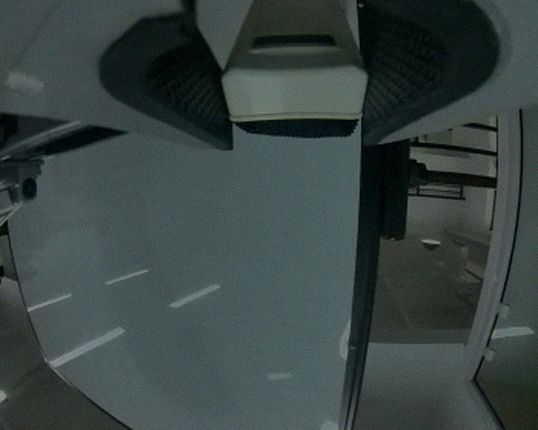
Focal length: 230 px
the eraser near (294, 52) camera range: 71 mm
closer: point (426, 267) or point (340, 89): Point (340, 89)
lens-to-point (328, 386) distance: 215 mm
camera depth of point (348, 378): 203 mm
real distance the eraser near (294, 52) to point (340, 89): 19 mm
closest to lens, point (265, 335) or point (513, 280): Point (265, 335)
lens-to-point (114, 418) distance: 476 mm
